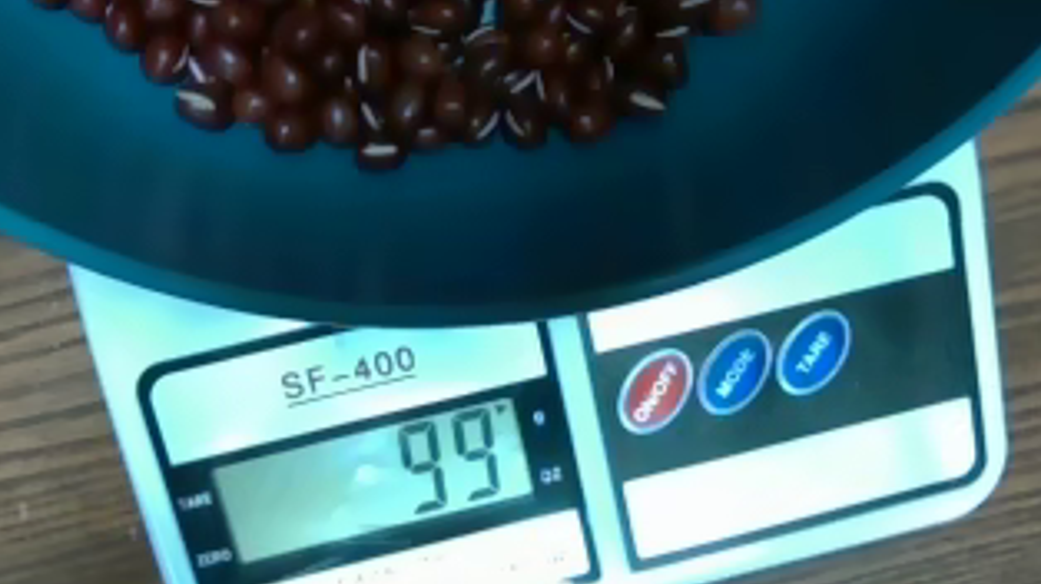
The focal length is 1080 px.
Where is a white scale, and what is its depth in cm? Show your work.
Position in the image: (426, 489)
Opposite edges: (135, 486), (995, 367)
Span in pixels = sqrt((995 - 135)^2 + (486 - 367)^2) = 868 px
True span: about 15.2 cm
Depth = focal length * true span / span in pixels = 1080 * 15.2 / 868 = 18.9 cm
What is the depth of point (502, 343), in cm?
18.3
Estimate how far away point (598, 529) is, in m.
0.192
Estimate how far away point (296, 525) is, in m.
0.186
